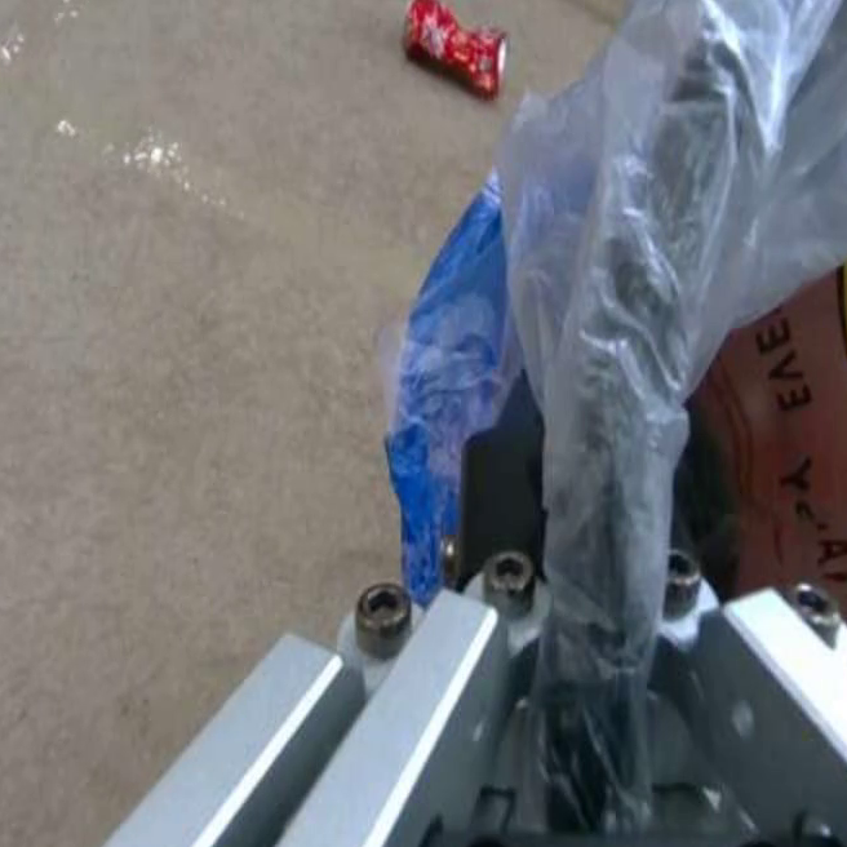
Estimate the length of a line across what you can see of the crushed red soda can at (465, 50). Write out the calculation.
Actual size ≈ 11.9 cm
Opposite edges: (405, 22), (502, 68)
Size in the image = √((502 − 405)² + (68 − 22)²) = 107 px
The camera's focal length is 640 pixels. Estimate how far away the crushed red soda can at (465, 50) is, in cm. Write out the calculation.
Depth = focal length × actual size ÷ size in the image = 640 × 11.9 ÷ 107 = 71.2 cm
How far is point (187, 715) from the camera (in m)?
0.358
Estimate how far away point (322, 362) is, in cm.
50.8
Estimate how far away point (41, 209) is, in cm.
47.9
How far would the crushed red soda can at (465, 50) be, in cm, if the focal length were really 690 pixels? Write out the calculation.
Depth = focal length × actual size ÷ size in the image = 690 × 11.9 ÷ 107 = 76.7 cm
